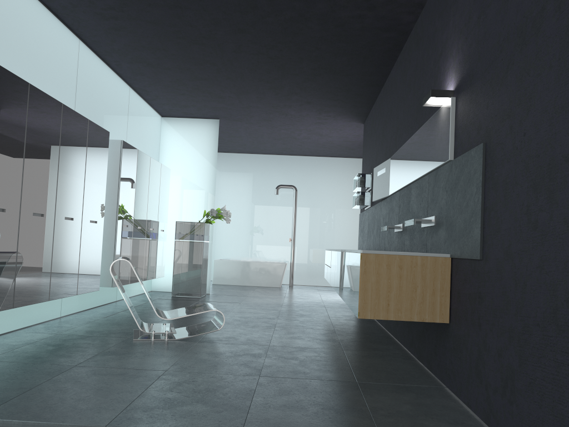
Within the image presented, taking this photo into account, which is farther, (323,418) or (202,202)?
(202,202)

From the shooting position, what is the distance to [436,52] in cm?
481

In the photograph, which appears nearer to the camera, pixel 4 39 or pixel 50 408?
pixel 50 408

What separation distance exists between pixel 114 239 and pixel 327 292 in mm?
6299

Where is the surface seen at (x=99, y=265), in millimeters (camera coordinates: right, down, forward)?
(-2542, 565, 6758)

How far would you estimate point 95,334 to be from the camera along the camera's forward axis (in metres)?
5.53

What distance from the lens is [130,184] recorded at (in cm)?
785

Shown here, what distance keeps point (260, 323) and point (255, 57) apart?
3.80 metres

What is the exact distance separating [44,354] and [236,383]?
6.29ft

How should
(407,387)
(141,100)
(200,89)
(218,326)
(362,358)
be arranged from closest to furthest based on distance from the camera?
(407,387) → (362,358) → (218,326) → (200,89) → (141,100)

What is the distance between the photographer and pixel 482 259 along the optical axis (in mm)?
3353

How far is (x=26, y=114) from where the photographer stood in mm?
4833

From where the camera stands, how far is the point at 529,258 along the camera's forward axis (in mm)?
2665

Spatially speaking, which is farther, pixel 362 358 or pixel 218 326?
pixel 218 326

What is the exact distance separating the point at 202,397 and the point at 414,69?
436 centimetres

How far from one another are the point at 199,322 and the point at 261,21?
3956 mm

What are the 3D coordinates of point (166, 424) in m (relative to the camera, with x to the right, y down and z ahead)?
(-0.69, 1.18, 2.90)

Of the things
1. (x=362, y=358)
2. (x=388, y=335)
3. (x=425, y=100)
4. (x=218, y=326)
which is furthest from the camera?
(x=388, y=335)

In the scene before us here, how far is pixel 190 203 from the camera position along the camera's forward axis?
1060 cm

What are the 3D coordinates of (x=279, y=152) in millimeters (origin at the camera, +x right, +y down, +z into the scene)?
(-136, -2058, 14163)

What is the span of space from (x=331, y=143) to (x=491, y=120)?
944 centimetres

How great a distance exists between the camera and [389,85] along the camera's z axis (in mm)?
7507

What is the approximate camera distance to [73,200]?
5.92 meters
